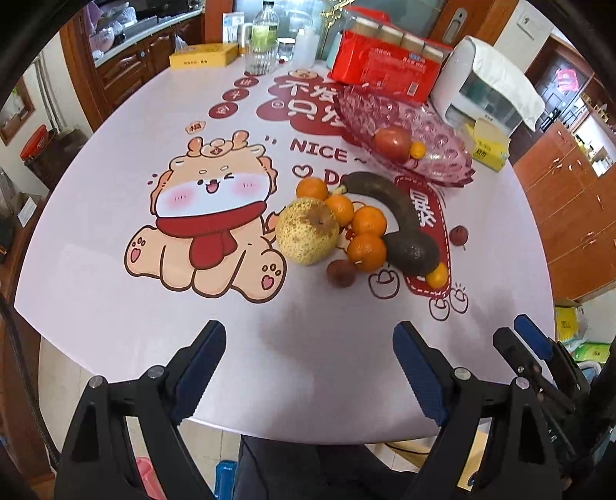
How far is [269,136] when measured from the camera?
1.131ft

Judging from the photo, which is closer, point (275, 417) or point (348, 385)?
point (275, 417)

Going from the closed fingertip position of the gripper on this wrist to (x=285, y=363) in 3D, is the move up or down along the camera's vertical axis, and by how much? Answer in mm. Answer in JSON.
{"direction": "down", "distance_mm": 71}

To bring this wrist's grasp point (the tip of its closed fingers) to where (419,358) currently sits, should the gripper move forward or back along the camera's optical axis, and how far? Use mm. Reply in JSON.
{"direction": "back", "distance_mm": 49}

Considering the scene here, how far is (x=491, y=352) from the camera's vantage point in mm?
270

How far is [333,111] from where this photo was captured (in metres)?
0.407

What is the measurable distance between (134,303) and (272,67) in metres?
0.599

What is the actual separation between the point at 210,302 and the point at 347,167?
275mm

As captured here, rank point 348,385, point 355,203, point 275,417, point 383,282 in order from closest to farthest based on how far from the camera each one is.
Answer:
point 275,417 < point 348,385 < point 383,282 < point 355,203

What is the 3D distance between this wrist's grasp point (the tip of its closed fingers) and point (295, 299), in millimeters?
125

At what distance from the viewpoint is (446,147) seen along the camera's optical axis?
0.372 meters

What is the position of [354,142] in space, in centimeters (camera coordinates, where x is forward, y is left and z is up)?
(37.5, -8.5, 21.0)

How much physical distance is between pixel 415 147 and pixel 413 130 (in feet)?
0.249

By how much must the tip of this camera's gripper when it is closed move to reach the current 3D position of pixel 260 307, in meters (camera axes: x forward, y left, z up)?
(0.114, 0.049, -0.015)

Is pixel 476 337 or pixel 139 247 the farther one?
pixel 476 337

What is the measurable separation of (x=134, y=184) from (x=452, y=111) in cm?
73.8

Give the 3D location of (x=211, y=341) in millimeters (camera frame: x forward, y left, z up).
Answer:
(97, 43, -36)

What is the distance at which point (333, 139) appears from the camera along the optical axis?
0.367 meters

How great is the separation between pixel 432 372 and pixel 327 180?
0.986ft

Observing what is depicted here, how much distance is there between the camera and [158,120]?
330mm

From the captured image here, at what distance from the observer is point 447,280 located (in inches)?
11.83

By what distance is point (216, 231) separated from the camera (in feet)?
0.880

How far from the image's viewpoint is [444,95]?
1.471 feet

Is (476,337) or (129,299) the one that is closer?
(129,299)

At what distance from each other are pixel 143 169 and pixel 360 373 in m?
0.413

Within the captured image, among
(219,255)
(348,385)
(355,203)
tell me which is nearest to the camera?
(348,385)

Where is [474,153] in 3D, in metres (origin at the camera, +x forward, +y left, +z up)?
(0.440, -0.421, 0.270)
